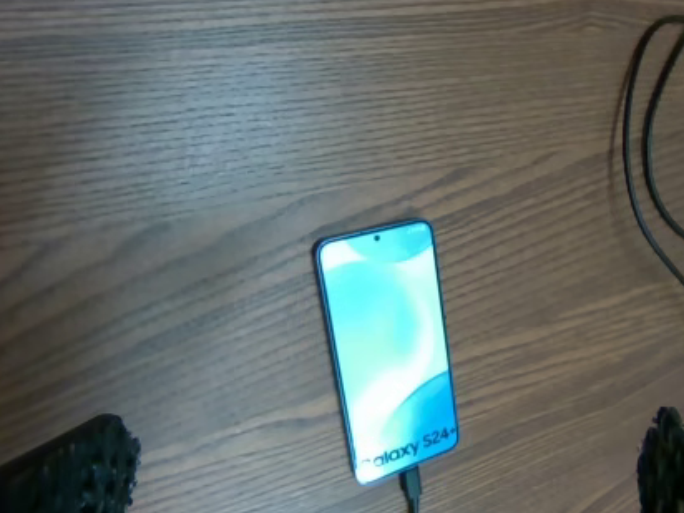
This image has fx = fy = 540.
Q1. which one is more distant the spot at 399,298 or the spot at 127,488
A1. spot at 399,298

Q2. I want to know how far the spot at 67,180 is from the spot at 60,146. [cm] Number only.
A2. 1.5

Q3. Would you say the spot at 545,430 lies more than 73 cm from where the camera is? (yes/no)
A3. no

Q4. Find the distance between the spot at 523,407 and the camera. [cm] Number only.
A4. 38.5

